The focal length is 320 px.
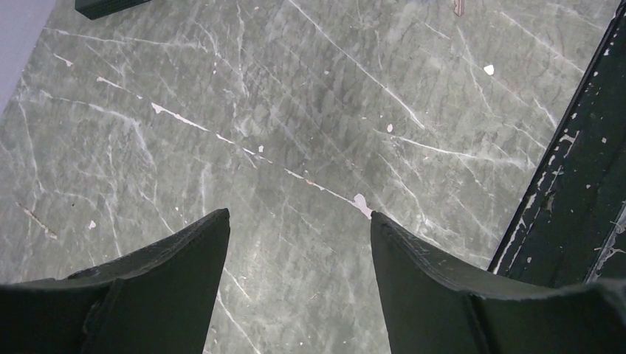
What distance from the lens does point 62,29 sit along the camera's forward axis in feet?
1.608

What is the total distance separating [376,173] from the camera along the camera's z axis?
0.319 meters

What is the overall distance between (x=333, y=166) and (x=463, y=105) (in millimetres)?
139

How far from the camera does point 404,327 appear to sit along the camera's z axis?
0.098m

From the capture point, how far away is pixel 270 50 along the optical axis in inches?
14.73

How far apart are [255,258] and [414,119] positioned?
221mm

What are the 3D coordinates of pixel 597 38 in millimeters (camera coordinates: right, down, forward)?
(252, -124, 278)

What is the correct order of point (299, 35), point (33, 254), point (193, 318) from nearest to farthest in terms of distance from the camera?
point (193, 318), point (299, 35), point (33, 254)

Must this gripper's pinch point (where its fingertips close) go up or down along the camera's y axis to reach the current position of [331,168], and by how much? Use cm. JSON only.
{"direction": "up", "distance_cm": 2.8}

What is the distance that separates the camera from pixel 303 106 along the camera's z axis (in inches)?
13.86

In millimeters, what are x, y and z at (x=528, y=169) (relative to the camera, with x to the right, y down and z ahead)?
(193, -8, 280)

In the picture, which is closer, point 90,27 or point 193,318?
point 193,318

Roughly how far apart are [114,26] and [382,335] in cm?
53.6

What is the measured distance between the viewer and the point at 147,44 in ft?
1.423

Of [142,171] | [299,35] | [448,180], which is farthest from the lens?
[142,171]

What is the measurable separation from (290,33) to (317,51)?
4.3cm

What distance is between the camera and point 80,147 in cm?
44.5

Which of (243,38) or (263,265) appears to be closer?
(263,265)

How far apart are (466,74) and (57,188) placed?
541 mm

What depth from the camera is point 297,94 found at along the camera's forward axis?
35.6 centimetres

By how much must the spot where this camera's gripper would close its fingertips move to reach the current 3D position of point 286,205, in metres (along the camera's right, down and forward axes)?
(-0.021, 0.011, 0.193)

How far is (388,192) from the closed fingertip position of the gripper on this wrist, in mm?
183

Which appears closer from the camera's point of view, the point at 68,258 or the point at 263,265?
the point at 263,265

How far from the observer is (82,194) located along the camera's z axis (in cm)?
43.2

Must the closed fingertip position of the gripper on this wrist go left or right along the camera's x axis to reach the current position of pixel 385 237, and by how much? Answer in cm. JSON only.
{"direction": "right", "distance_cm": 3.3}

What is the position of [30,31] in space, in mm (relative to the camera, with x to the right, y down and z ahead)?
(-441, -232, 495)

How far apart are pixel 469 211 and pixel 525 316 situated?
269mm
